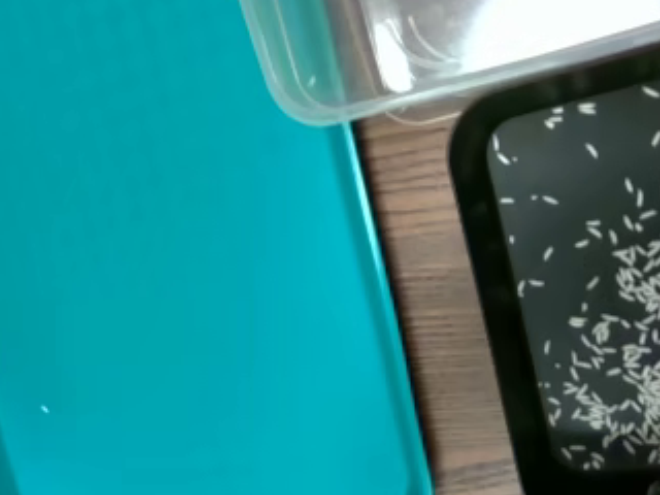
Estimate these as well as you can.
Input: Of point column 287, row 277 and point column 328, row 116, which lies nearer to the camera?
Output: Point column 328, row 116
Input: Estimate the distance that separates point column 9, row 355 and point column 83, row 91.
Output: 177 mm
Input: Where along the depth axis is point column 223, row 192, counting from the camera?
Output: 350 mm
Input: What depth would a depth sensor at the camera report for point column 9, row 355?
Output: 419 mm
